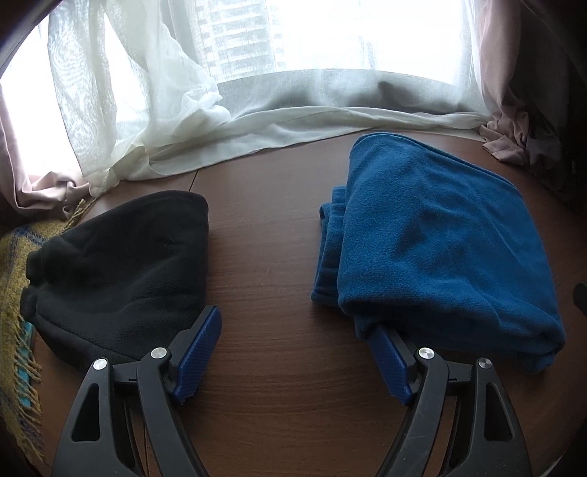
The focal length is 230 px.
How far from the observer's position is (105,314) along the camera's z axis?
0.381 ft

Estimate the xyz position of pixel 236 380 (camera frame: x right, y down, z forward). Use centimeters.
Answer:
(-3.9, 9.3, 13.7)

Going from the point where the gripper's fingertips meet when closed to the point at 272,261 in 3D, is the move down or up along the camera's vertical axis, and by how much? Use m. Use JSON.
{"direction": "up", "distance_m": 0.024}

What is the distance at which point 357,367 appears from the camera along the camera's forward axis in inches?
5.29

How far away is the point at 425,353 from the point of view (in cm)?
6.9

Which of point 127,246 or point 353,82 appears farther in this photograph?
point 353,82

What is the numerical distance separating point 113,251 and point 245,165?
0.694 ft

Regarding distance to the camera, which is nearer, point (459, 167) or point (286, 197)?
point (459, 167)

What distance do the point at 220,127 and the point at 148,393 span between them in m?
0.41

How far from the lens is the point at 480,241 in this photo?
0.11 m

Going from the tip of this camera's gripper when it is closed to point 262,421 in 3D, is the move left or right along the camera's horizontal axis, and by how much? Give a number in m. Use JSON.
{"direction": "left", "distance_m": 0.019}

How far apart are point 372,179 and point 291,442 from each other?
17.2 cm

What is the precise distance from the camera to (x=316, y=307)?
0.544ft

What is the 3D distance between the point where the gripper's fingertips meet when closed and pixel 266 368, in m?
0.05

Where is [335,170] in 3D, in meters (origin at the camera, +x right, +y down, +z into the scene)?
(0.055, -0.100, 0.270)

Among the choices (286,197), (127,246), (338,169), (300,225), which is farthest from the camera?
(338,169)

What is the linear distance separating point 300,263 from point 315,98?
13.36 inches

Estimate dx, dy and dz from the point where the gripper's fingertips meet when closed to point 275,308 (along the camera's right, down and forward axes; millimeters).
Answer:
(-12, 11, 38)

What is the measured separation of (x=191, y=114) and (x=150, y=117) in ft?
0.29

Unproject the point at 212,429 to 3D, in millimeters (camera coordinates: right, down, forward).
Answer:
(-56, 127, 113)

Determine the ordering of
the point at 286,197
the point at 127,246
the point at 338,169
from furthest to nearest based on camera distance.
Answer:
the point at 338,169, the point at 286,197, the point at 127,246

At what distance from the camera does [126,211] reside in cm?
16.0

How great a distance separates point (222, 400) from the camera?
5.01 inches

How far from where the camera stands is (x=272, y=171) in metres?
0.28

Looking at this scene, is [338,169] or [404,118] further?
[404,118]

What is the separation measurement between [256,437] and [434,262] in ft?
0.50

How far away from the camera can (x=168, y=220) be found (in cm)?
16.5
